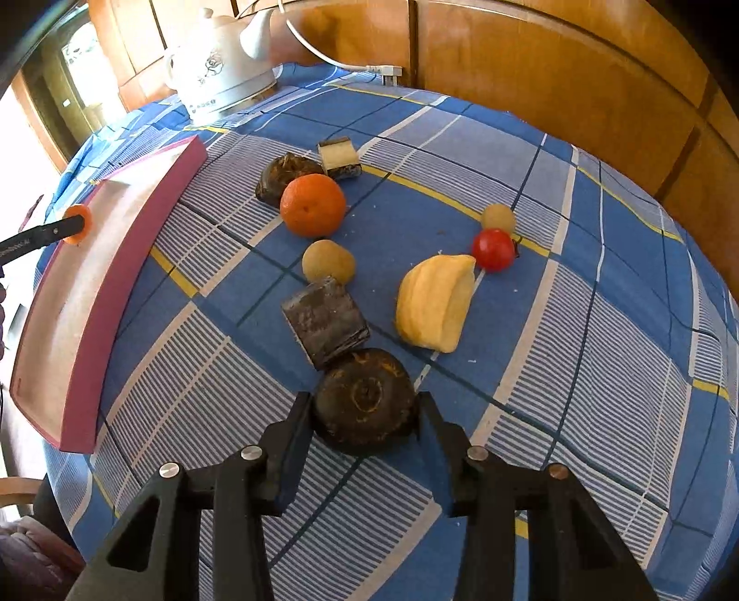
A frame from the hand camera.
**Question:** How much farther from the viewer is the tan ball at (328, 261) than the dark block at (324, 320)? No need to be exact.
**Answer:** Estimated 3 cm.

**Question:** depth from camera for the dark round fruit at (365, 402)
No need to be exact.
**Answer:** About 10 cm.

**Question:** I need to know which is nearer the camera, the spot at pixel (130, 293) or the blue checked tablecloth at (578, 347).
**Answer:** The blue checked tablecloth at (578, 347) is nearer the lens.

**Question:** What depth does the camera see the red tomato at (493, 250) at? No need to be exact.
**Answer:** Estimated at 14 cm.

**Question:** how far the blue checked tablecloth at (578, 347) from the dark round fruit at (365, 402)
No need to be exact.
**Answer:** roughly 13 cm

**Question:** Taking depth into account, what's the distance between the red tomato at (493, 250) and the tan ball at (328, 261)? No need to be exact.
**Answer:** roughly 9 cm

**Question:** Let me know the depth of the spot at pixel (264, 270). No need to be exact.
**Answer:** Estimated at 16 cm.

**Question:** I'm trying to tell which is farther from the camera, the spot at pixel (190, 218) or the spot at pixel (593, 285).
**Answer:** The spot at pixel (190, 218) is farther.

